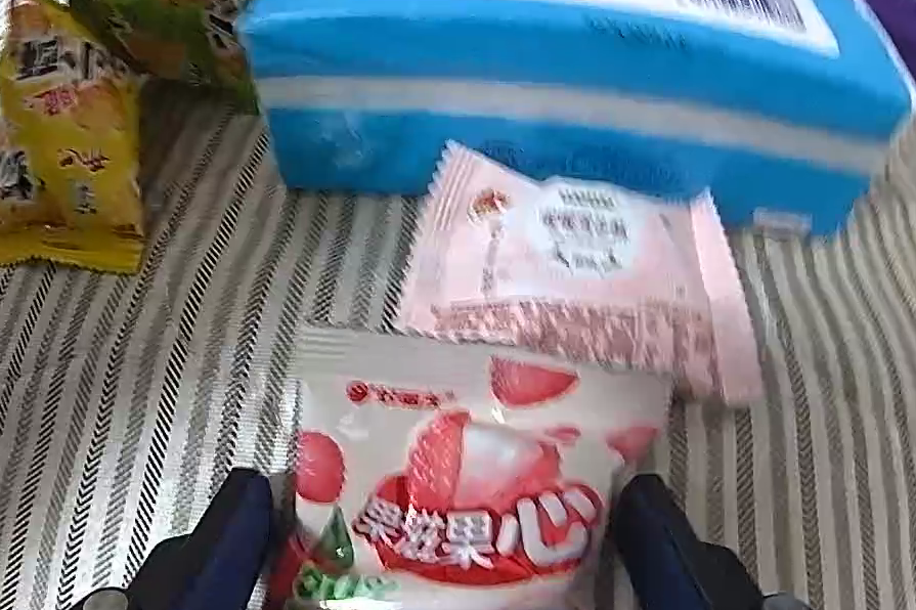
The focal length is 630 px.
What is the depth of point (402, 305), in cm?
13.2
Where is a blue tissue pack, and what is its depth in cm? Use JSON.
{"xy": [568, 35], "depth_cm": 12.0}
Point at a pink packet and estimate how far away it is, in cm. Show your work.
Pixel: (573, 270)
Opposite edges: (415, 233), (745, 303)
Size in pixels = sqrt((745 - 415)**2 + (303 - 233)**2) = 337 px
True size ~ 7.6 cm
Distance = focal length * true size / size in pixels = 630 * 7.6 / 337 = 14.2 cm
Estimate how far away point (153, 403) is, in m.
0.13
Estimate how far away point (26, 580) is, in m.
0.11
